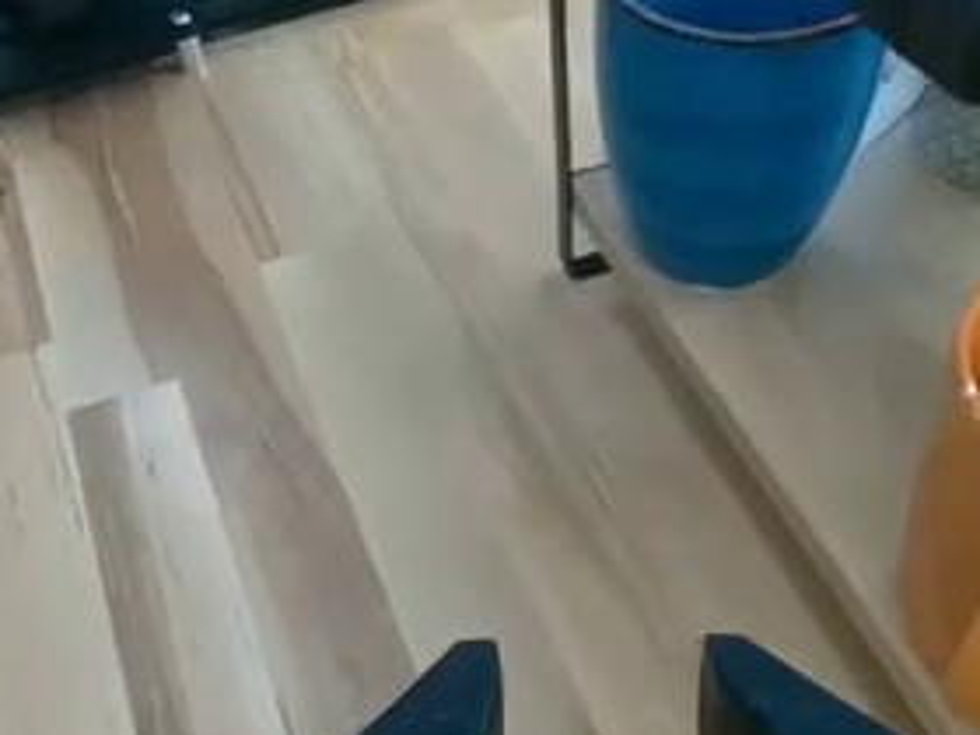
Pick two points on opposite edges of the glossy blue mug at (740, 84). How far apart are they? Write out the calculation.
True span ≈ 7.8 cm
Opposite edges: (600, 84), (876, 84)
Span in pixels = 876 - 600 = 276 px
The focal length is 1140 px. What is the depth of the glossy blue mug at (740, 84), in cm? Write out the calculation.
Distance = focal length · true span / span in pixels = 1140 · 7.8 / 276 = 32.2 cm
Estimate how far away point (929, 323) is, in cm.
37.2
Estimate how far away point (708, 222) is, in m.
0.354
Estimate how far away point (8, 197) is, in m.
0.511
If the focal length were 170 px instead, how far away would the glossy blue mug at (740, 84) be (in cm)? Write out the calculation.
Distance = focal length · true span / span in pixels = 170 · 7.8 / 276 = 4.8 cm
